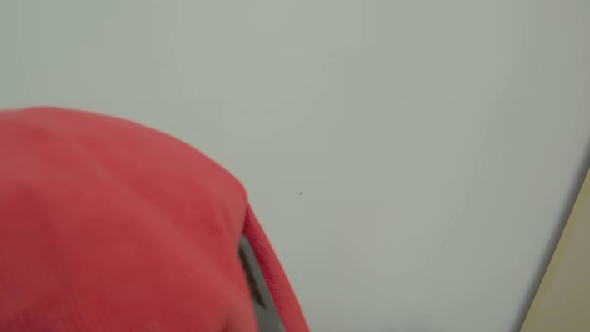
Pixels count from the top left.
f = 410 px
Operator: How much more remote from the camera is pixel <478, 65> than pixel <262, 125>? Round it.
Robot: 0.23 metres
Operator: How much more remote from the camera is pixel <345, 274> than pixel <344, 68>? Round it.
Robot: 0.12 metres
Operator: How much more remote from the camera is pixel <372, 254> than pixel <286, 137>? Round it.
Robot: 0.18 metres
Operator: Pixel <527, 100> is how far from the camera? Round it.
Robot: 0.82 metres
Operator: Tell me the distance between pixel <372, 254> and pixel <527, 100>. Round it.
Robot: 0.40 metres
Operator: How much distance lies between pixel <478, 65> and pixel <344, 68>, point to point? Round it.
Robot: 0.31 metres
